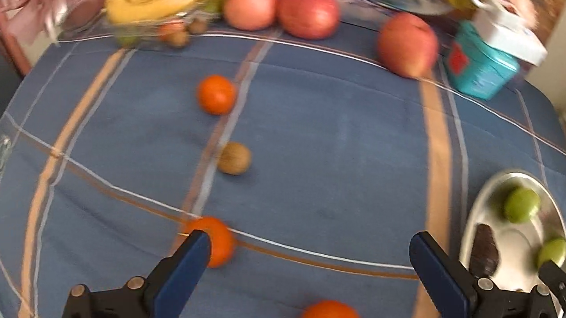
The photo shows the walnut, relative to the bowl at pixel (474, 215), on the left.
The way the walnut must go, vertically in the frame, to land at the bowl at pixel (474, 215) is down.
